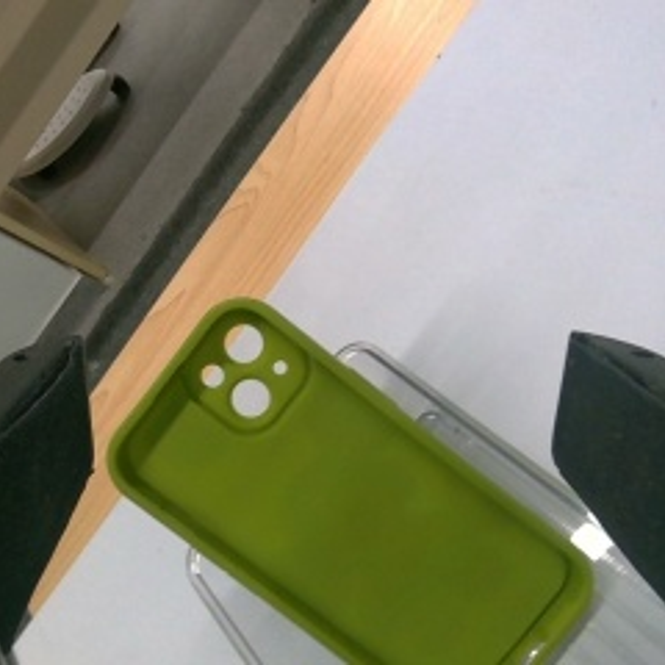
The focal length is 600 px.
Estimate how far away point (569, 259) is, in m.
0.242
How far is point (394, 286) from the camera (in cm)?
28.4
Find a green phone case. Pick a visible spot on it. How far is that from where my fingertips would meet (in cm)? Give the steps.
Where the fingertips would meet: pixel (313, 371), depth: about 11.4 cm
Green phone case: pixel (339, 500), depth: about 19.6 cm
Forward = object depth - fingertip depth = 19.6 - 11.4 = 8.2 cm
Right of the fingertips: about 1.6 cm
Down from the fingertips: about 4.7 cm
Straight-line distance = sqrt(forward^2 + right^2 + down^2) = sqrt(8.2^2 + 1.6^2 + 4.7^2) = 9.6 cm
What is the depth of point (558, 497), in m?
0.213
